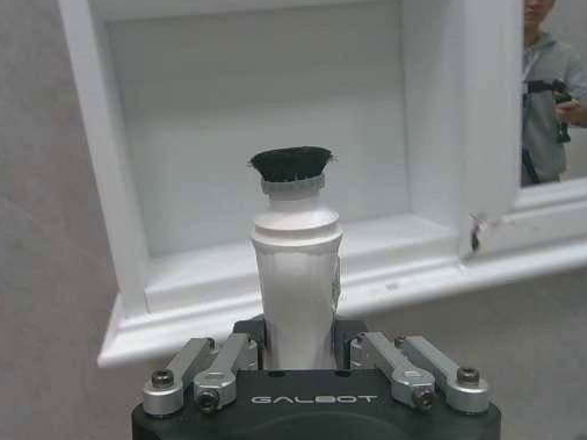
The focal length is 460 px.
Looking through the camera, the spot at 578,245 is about 41.8 cm away.
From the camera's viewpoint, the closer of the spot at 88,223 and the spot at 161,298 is the spot at 161,298.
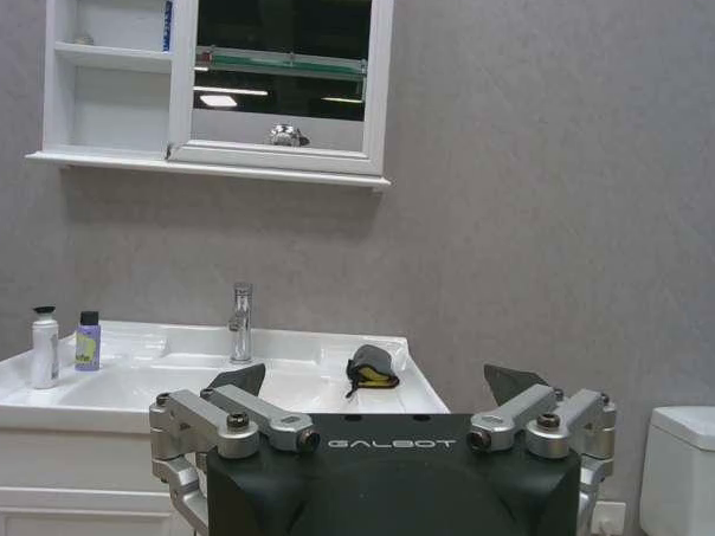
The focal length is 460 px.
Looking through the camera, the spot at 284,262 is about 116.4 cm away.
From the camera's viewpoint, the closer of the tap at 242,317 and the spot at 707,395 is the tap at 242,317.
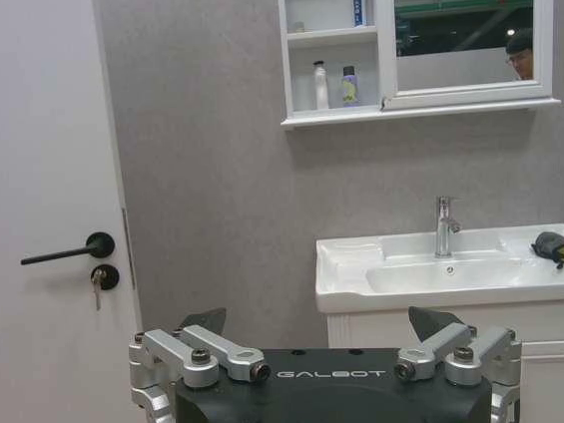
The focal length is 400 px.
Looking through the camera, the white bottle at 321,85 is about 119.0 cm away.
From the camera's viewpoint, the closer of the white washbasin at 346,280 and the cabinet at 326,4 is the white washbasin.
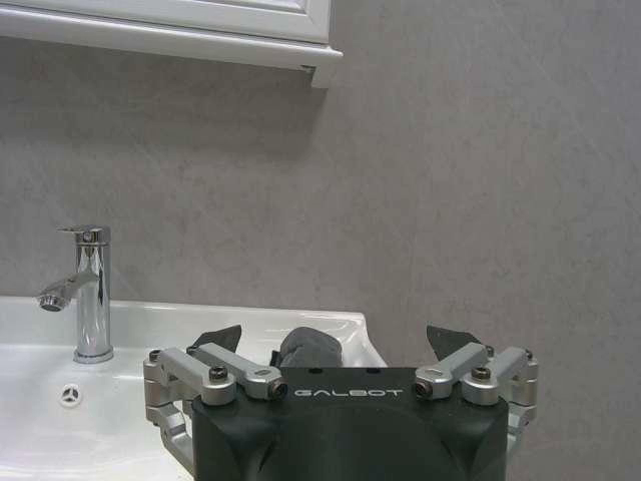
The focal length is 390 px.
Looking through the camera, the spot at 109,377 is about 51.6 cm away.
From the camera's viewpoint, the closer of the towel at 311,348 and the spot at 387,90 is the towel at 311,348.
